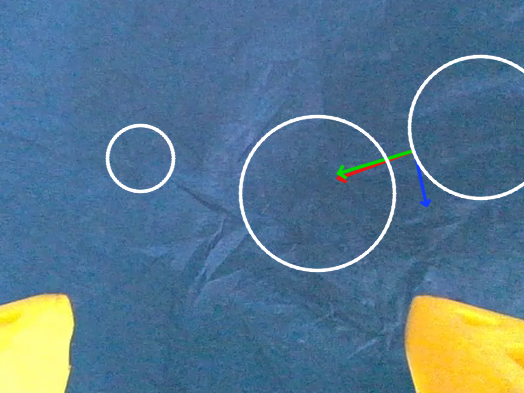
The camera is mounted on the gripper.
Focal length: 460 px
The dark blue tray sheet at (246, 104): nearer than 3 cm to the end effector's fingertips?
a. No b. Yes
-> a
